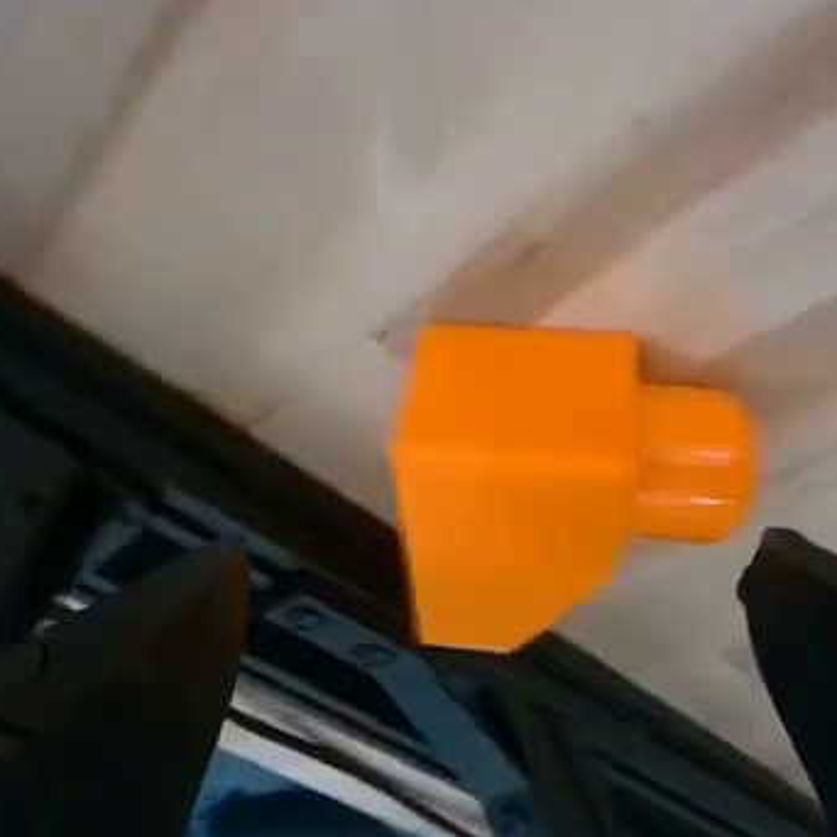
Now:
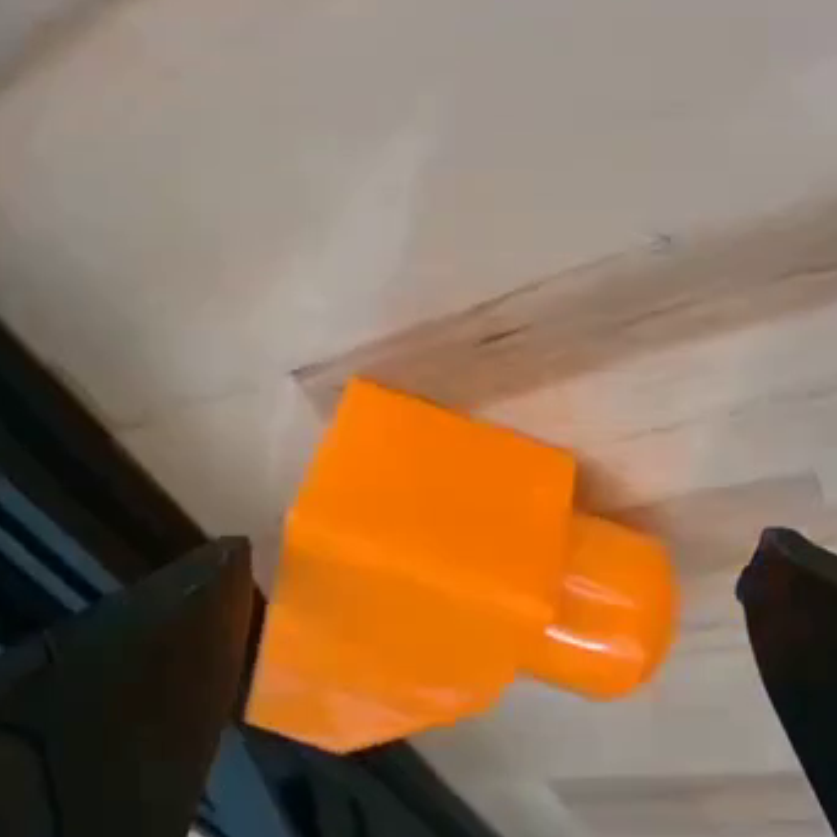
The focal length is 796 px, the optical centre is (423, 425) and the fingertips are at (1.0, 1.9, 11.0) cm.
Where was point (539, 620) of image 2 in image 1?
[631, 488]
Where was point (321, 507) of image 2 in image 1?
[418, 439]
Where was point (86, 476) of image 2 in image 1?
[235, 470]
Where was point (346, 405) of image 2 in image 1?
[419, 349]
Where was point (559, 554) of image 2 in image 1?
[634, 427]
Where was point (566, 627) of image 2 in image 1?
[657, 490]
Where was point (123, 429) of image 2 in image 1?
[253, 424]
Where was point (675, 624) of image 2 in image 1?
[763, 469]
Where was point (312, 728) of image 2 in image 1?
[475, 635]
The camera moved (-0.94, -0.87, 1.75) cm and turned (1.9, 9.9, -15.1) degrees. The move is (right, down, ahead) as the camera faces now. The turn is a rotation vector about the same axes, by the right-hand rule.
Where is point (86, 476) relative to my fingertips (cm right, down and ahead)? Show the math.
Match in image 1: (235, 470)
Lens distortion: small
Corrected for the turn = (235, 470) rotated by (-1.9, -9.9, 15.1) degrees = (74, 427)
Disparity in y = 427 − 476 = -49 px
Pixels from centre = 427 − 425 = 2 px
Depth = (focal length × move down − pixels from centre × move ahead) / disparity = (796 × (-0.87) − 2 × 1.75) / (-49) = (-692.52 − 3.5) / (-49) = -696.02 / (-49) = 14.2 cm
Right of the camera = (x − centre x) × depth / focal length = (86 − 423) × 14.2 / 796 = -6.0 cm
Down from the camera = (y − centre y) × depth / focal length = (476 − 425) × 14.2 / 796 = 0.9 cm
Offset = (right, down, depth) − fingertips = (-6.0, 0.9, 14.2) − (1.0, 1.9, 11.0) = (-7.0, -1.0, 3.2) cm
Is that point where the fingertips would close? no
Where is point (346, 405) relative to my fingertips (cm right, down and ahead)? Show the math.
Match in image 1: (419, 349)
Lens distortion: small
Corrected for the turn = (419, 349) rotated by (-1.9, -9.9, 15.1) degrees = (299, 358)
Disparity in x = 299 − 346 = -47 px
Pixels from centre = 299 − 423 = -124 px
Depth = (focal length × move right − pixels from centre × move ahead) / disparity = (796 × (-0.94) − (-124) × 1.75) / (-47) = (-748.24 − (-217)) / (-47) = -531.24 / (-47) = 11.3 cm
Right of the camera = (x − centre x) × depth / focal length = (346 − 423) × 11.3 / 796 = -1.1 cm
Down from the camera = (y − centre y) × depth / focal length = (405 − 425) × 11.3 / 796 = -0.3 cm
Offset = (right, down, depth) − fingertips = (-1.1, -0.3, 11.3) − (1.0, 1.9, 11.0) = (-2.1, -2.2, 0.3) cm
Is that point where the fingertips would close? no
